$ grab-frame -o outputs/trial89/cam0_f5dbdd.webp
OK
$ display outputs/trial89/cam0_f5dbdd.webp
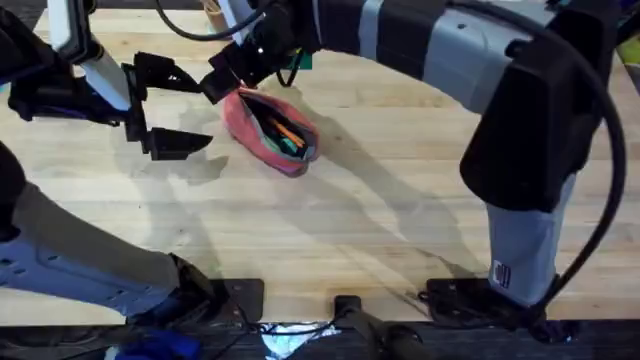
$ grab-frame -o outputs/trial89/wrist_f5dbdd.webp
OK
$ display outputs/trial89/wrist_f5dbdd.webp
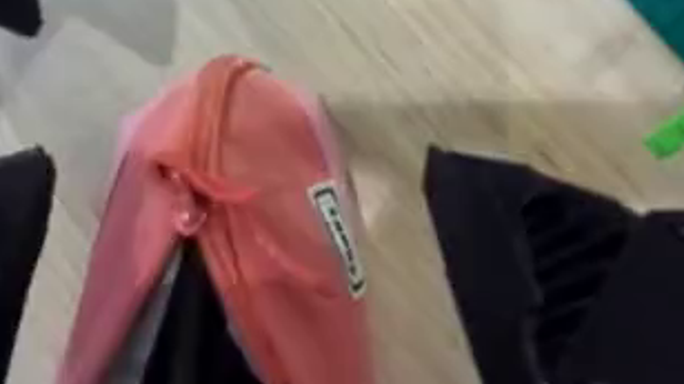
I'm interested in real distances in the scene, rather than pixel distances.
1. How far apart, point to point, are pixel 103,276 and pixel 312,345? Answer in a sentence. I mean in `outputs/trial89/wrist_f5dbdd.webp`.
The direct distance between pixel 103,276 and pixel 312,345 works out to 2.4 in.
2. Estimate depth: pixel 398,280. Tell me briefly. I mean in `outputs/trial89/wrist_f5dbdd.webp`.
Pixel 398,280 sits 11.8 in from the camera.
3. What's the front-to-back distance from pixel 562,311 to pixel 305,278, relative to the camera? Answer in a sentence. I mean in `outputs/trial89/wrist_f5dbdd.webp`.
The depth of pixel 305,278 minus the depth of pixel 562,311 comes out to 3.5 in.
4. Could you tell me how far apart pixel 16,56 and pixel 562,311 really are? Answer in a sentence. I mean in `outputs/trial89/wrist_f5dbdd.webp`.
A straight line from pixel 16,56 to pixel 562,311 would be 9.7 in long.
